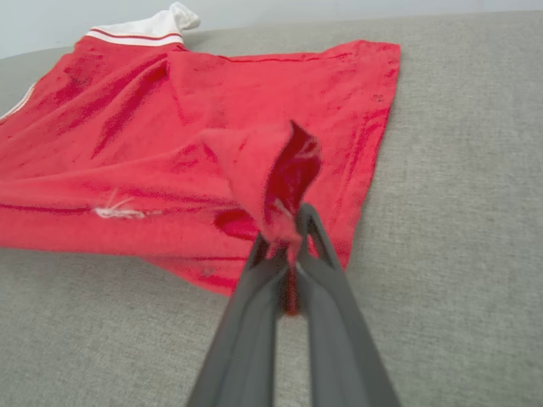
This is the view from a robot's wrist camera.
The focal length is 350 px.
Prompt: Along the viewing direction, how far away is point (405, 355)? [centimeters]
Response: about 15.6 centimeters

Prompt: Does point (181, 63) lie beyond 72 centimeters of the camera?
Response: no

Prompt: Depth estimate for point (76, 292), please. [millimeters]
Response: about 221 millimeters

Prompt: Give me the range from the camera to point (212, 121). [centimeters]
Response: about 27.8 centimeters

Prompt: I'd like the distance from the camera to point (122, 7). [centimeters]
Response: about 66.4 centimeters

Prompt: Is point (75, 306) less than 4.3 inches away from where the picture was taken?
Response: no

